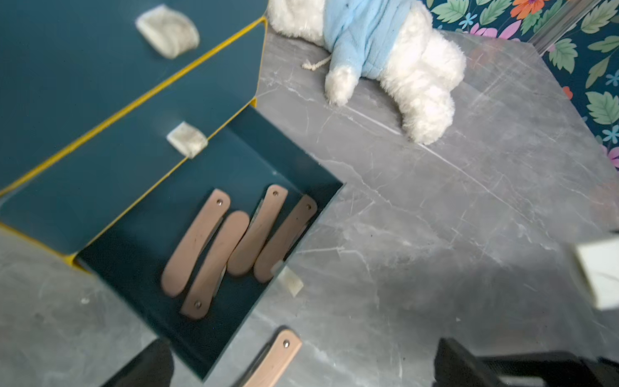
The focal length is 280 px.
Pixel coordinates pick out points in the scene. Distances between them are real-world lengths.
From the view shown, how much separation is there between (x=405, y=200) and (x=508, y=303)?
16.6 cm

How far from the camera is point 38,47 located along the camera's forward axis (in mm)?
94

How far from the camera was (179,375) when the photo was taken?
22.5 centimetres

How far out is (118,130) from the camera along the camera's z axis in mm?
146

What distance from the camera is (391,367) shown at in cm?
26.8

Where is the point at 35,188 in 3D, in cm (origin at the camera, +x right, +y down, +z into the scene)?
(-12.3, -0.2, 12.4)

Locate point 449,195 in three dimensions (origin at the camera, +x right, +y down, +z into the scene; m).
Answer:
(0.193, 0.003, 0.385)

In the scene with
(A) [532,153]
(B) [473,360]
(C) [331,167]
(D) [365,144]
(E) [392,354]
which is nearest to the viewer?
(B) [473,360]

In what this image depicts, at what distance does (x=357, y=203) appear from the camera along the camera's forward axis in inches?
13.36

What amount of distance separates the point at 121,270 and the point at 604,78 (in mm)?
891

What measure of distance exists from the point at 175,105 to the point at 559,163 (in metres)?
0.606

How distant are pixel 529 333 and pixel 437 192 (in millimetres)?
184

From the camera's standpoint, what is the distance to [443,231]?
13.97 inches

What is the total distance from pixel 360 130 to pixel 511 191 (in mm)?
251

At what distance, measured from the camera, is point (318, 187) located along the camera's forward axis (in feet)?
0.986

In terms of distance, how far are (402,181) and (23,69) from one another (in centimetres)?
35.7

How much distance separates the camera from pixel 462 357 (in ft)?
0.279

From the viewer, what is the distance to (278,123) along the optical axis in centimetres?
36.1

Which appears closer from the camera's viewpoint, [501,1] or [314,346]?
[314,346]

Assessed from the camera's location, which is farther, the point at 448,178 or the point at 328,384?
the point at 448,178

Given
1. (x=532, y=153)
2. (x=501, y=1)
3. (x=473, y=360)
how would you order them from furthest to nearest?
(x=501, y=1)
(x=532, y=153)
(x=473, y=360)

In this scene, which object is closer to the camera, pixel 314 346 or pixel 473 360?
pixel 473 360

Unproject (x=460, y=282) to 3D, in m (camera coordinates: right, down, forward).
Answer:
(0.178, 0.099, 0.329)
